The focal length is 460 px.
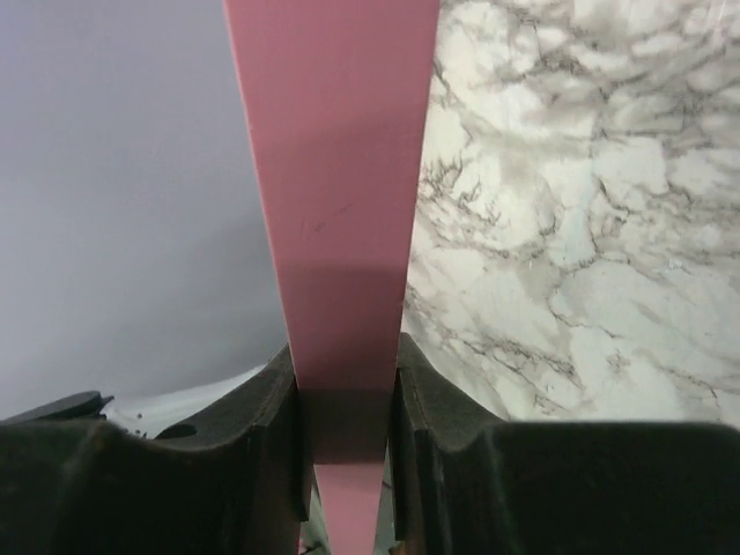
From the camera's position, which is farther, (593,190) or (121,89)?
(121,89)

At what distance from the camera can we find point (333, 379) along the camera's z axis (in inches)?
4.11

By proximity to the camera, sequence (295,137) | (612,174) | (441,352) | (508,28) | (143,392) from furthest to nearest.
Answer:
(143,392) > (441,352) > (508,28) > (612,174) > (295,137)

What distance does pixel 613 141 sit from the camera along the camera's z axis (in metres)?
0.250

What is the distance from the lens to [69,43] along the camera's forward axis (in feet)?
1.877

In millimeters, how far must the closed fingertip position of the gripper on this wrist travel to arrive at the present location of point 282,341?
795

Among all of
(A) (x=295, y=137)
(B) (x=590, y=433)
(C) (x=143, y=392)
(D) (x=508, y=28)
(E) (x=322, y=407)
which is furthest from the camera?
(C) (x=143, y=392)

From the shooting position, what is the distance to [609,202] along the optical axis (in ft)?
0.855

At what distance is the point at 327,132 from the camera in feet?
0.217

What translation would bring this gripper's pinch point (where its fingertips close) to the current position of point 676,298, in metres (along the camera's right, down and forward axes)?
(0.167, -0.010, 0.089)

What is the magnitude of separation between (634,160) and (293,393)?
0.232m

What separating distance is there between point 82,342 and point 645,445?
867 millimetres

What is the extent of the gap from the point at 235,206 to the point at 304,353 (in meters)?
0.706

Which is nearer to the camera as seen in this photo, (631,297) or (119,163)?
(631,297)

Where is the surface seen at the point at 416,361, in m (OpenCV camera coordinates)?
(0.011, 0.020, 0.109)

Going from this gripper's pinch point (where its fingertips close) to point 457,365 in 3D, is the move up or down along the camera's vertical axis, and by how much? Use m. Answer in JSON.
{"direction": "down", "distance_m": 0.065}

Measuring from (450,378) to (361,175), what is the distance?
16.51 inches

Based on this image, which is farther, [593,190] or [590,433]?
[593,190]

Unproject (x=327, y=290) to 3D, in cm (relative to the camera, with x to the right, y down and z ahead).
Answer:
(-0.9, 0.2, 8.7)

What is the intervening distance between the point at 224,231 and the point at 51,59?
1.053 ft

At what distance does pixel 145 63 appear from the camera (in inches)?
24.23

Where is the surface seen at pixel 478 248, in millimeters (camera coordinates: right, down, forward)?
(87, -27, 378)

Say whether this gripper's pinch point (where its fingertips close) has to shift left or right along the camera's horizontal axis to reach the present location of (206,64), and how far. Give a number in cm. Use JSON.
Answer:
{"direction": "left", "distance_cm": 23.4}

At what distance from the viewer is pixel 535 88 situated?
0.288 m

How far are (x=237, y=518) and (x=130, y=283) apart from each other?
2.523 feet

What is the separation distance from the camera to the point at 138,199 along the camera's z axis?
26.92 inches

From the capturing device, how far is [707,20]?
0.649 feet
